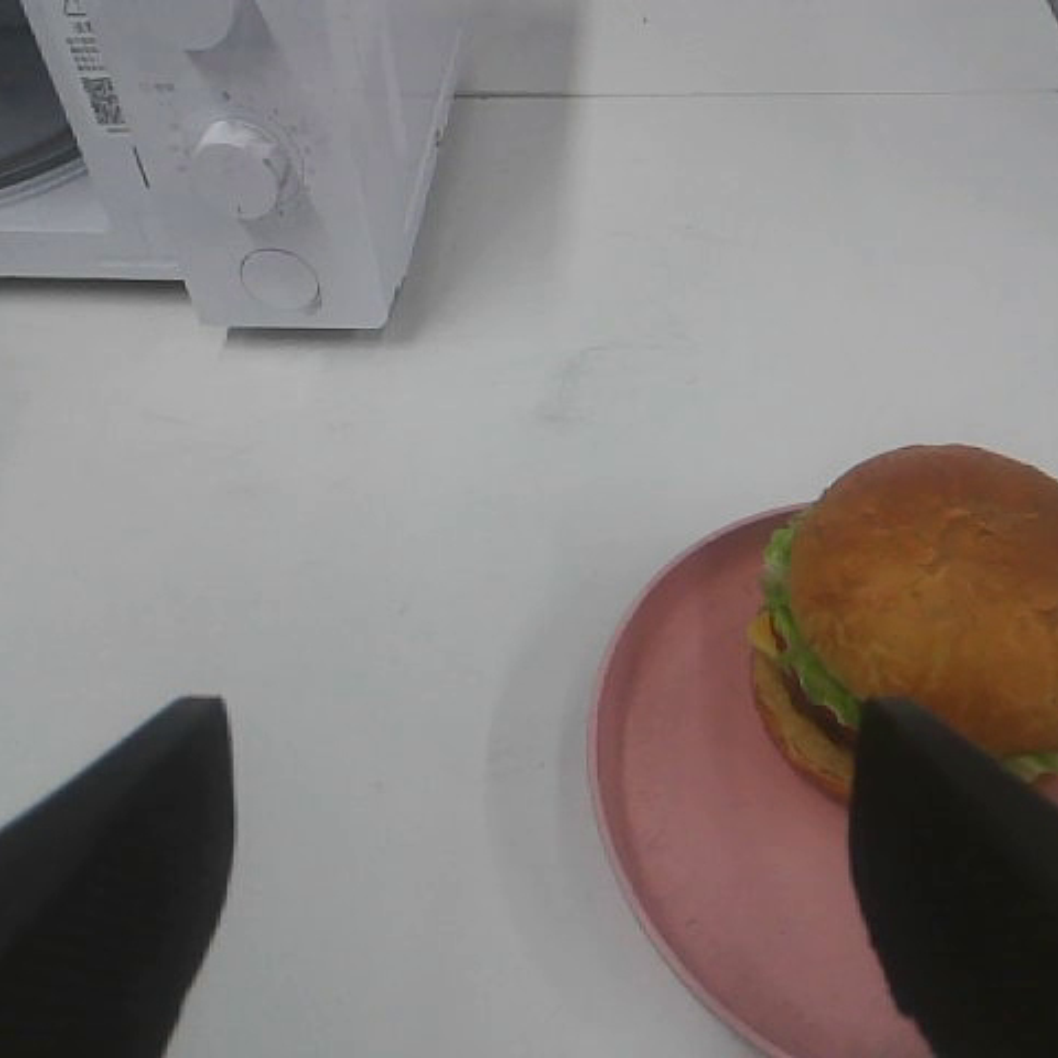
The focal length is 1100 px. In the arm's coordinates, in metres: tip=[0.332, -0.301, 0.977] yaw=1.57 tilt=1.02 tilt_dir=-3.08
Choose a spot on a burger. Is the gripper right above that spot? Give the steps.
Burger: pixel (962, 607)
Spot straight below the gripper: below the image
Gap right in the image ≈ 0.105 m
Gap up in the image ≈ 0.111 m
Image right, in the arm's axes = (cos(yaw), sin(yaw)) = (cos(1.57), sin(1.57)) = (0.001, 1.000)
Image up, in the arm's axes = (-sin(yaw), cos(yaw)) = (-1.000, 0.001)
Move = gap right × image right + gap up × image up = 0.105 × (0.001, 1.000) + 0.111 × (-1.000, 0.001) = (-0.111, 0.105) m
Target = tip + move = (0.332, -0.301) + (-0.111, 0.105) = (0.221, -0.196) m
Length of the move = √((-0.111)² + 0.105²) = 0.153 m
Lined up (within 0.02 m)? 0.153 ≥ 0.02, so no
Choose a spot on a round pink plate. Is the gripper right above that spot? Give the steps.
Round pink plate: pixel (677, 818)
Spot straight below the gripper: below the image
Gap right in the image ≈ 0.026 m
Gap up in the image ≈ 0.089 m
Image right, in the arm's axes = (cos(yaw), sin(yaw)) = (cos(1.57), sin(1.57)) = (0.001, 1.000)
Image up, in the arm's axes = (-sin(yaw), cos(yaw)) = (-1.000, 0.001)
Move = gap right × image right + gap up × image up = 0.026 × (0.001, 1.000) + 0.089 × (-1.000, 0.001) = (-0.089, 0.026) m
Target = tip + move = (0.332, -0.301) + (-0.089, 0.026) = (0.243, -0.275) m
Length of the move = √((-0.089)² + 0.026²) = 0.093 m
Lined up (within 0.02 m)? 0.093 ≥ 0.02, so no
